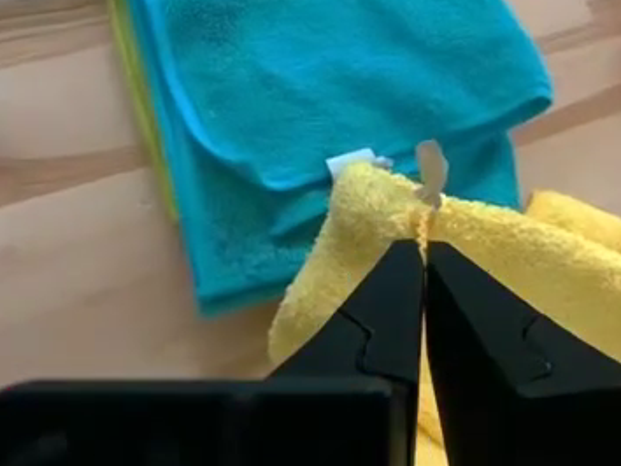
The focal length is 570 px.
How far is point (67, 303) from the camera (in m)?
0.216
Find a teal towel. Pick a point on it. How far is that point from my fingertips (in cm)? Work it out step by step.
Where the fingertips would meet: at (431, 270), depth ~ 11.0 cm
Teal towel: at (334, 42), depth ~ 23.9 cm
Ahead = object depth - fingertip depth = 23.9 - 11.0 = 12.9 cm
Right of the fingertips ~ -2.9 cm
Down from the fingertips ~ -7.3 cm
Total distance = sqrt(ahead**2 + right**2 + down**2) = sqrt(12.9**2 + (-2.9)**2 + (-7.3)**2) = 15.1 cm
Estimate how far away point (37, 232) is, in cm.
22.0
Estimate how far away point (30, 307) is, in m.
0.212
